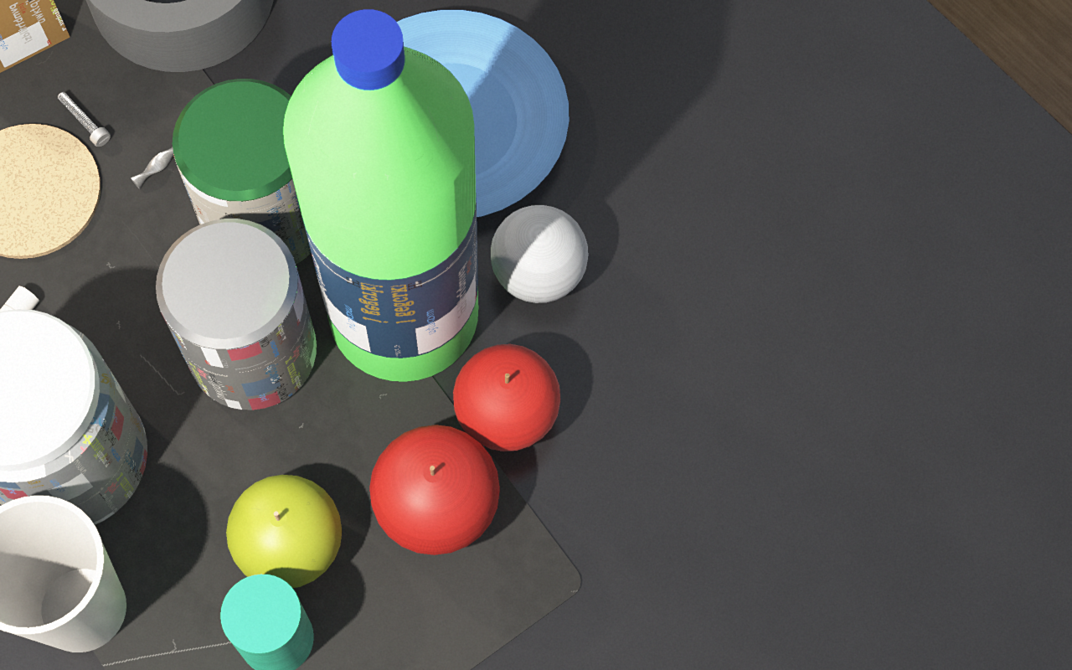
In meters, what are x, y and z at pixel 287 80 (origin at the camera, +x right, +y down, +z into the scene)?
(-0.154, -0.157, 1.064)

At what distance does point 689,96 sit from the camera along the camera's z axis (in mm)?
1066

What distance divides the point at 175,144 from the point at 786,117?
37.7 centimetres

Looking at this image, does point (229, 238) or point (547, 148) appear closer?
point (229, 238)

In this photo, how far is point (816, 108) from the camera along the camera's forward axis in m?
1.07

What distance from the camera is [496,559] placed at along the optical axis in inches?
37.77

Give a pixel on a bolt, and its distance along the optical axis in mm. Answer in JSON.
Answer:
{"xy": [95, 132], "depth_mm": 1034}

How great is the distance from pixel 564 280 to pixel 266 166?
180 millimetres

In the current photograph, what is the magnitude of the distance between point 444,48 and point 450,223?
0.895 ft

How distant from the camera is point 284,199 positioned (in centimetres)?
93.4

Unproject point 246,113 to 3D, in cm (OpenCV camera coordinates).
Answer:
(-15.7, -12.0, 93.0)

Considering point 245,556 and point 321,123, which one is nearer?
point 321,123

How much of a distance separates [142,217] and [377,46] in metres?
0.36

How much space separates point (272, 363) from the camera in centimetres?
92.6

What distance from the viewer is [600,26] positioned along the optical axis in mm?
1082

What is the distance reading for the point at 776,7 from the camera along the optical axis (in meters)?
1.09

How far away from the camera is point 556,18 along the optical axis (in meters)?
1.08

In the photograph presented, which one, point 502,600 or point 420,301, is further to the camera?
point 502,600
